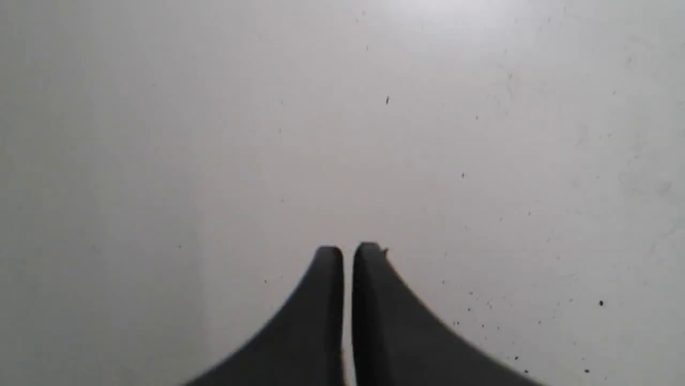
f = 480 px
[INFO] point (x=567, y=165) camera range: 0.282 m
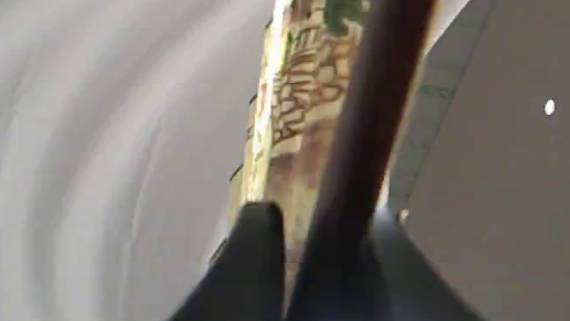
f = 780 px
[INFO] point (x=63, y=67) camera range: 1.364 m
